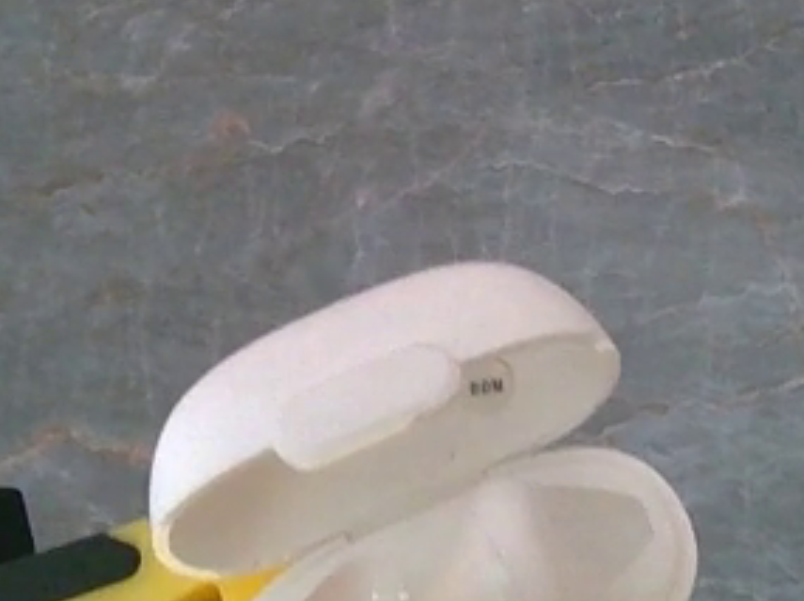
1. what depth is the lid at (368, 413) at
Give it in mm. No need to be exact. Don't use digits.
Ninety-four millimetres
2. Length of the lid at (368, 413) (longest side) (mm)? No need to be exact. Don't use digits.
Forty-three millimetres
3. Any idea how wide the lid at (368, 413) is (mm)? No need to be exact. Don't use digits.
Twenty-two millimetres
